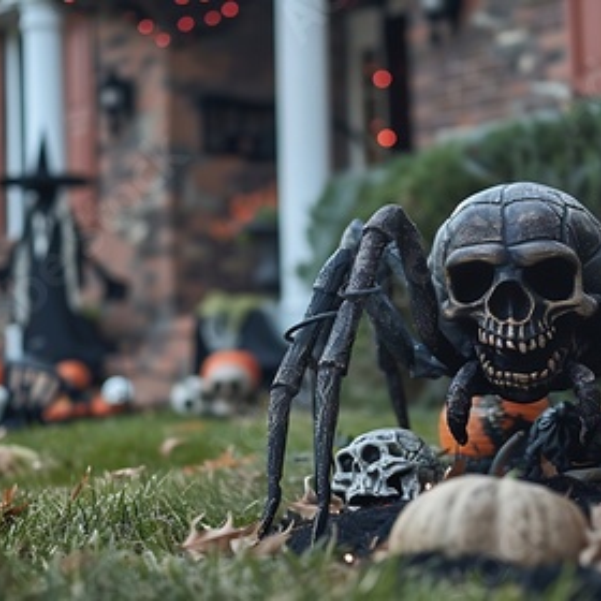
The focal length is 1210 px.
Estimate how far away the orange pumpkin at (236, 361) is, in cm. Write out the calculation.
Edges: (202, 364), (261, 373)
Physical size ≈ 36.9 cm
Size in the image = sqrt((261 - 202)^2 + (373 - 364)^2) = 60 px
Depth = focal length * physical size / size in the image = 1210 * 36.9 / 60 = 744.1 cm
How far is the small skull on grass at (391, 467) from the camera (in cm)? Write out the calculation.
Edges: (333, 467), (439, 467)
Physical size ≈ 23.4 cm
Size in the image = 439 - 333 = 106 px
Depth = focal length * physical size / size in the image = 1210 * 23.4 / 106 = 267.1 cm
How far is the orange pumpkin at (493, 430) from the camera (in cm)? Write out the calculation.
Edges: (441, 410), (545, 409)
Physical size ≈ 28.0 cm
Size in the image = sqrt((545 - 441)^2 + (410 - 409)^2) = 104 px
Depth = focal length * physical size / size in the image = 1210 * 28.0 / 104 = 325.8 cm
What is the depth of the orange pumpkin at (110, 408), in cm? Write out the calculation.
Edges: (91, 398), (123, 410)
Physical size ≈ 21.0 cm
Size in the image = sqrt((123 - 91)^2 + (410 - 398)^2) = 34 px
Depth = focal length * physical size / size in the image = 1210 * 21.0 / 34 = 747.4 cm
